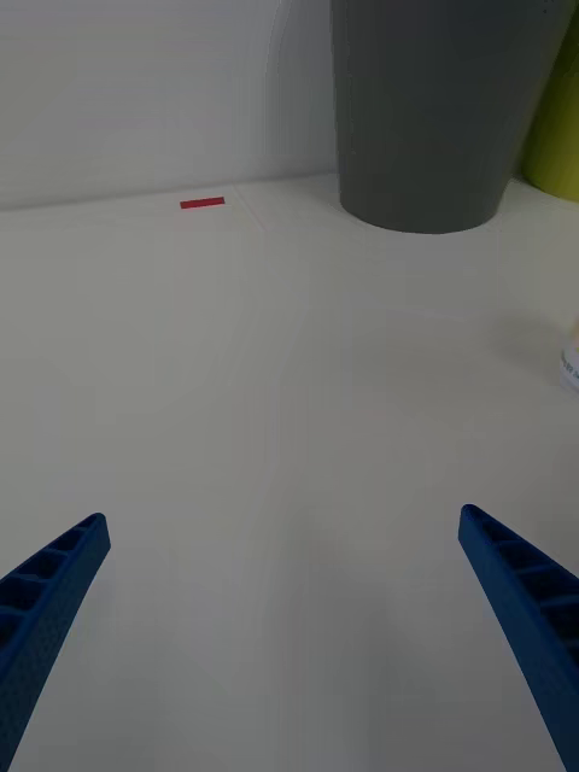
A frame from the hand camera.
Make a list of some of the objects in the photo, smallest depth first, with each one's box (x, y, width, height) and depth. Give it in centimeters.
gray pot: [333, 0, 242, 233]; 35.0 cm
red tape strip: [180, 197, 46, 13]; 49.3 cm

